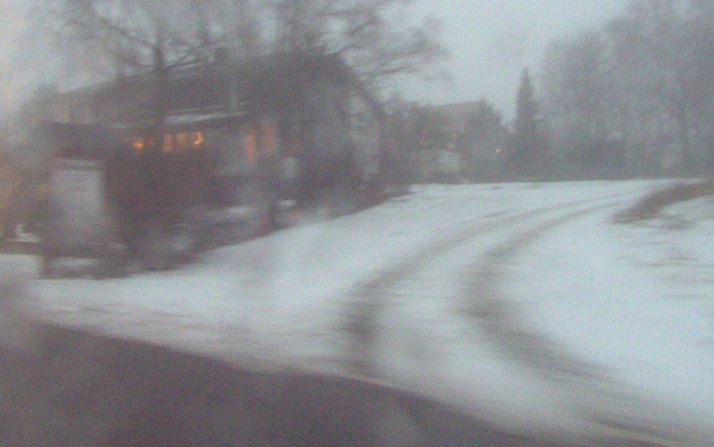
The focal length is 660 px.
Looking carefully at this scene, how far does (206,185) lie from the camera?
13.4 m

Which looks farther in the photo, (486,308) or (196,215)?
(196,215)

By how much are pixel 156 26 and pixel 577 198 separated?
29.7 metres

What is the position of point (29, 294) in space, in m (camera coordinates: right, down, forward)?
(-5.22, 1.11, 10.07)

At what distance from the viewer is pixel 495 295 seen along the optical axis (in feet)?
32.6

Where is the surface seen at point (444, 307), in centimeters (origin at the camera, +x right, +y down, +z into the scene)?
(116, 109, 902)

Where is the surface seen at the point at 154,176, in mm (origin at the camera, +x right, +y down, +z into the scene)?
(-4110, -926, 12990)

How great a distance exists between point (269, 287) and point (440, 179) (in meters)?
33.3

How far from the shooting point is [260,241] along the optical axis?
18.2 m

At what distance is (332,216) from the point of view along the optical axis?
76.1 feet

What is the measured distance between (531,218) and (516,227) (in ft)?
8.74

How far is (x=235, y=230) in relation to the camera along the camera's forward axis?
49.4 ft

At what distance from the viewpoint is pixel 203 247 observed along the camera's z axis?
44.5 ft

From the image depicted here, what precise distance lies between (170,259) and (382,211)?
12680 mm

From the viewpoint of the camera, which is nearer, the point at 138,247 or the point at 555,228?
the point at 138,247

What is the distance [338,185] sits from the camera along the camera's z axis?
89.8 ft

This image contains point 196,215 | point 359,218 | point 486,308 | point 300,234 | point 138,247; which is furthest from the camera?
point 359,218

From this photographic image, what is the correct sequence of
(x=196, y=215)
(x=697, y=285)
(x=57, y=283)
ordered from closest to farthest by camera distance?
(x=697, y=285) < (x=57, y=283) < (x=196, y=215)

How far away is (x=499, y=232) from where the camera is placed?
18427 millimetres

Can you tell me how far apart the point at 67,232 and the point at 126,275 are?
1351 millimetres

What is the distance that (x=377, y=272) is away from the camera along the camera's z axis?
1203 cm

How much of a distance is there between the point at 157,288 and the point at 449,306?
16.0ft

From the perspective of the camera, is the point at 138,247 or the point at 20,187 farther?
the point at 20,187
